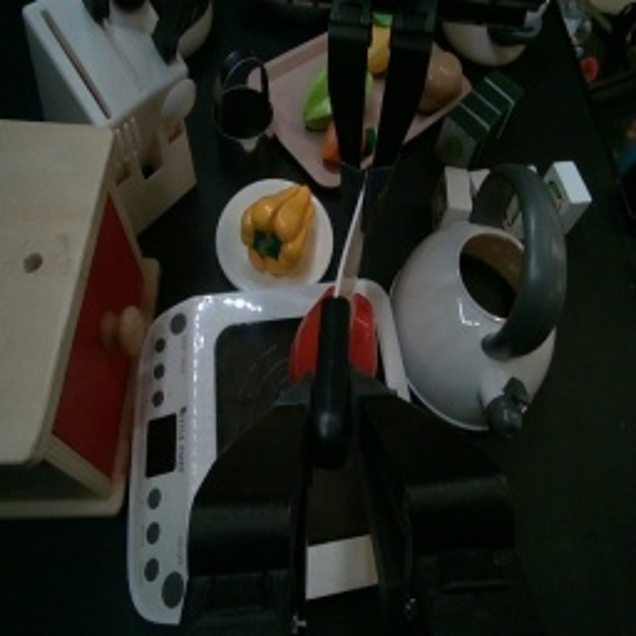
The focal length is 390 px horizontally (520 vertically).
Query: Where in the image do you see the white kettle, and how far from the camera (in inches)? If it isn't there, say not visible.
Result: <473, 311>, 10 inches
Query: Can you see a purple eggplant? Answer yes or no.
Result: No.
Query: Locate a wooden toy box with one point. If it isn't there, say not visible.
Result: <65, 289>
Query: Locate the scale with one point. If it isn't there, say not visible.
Result: <180, 436>
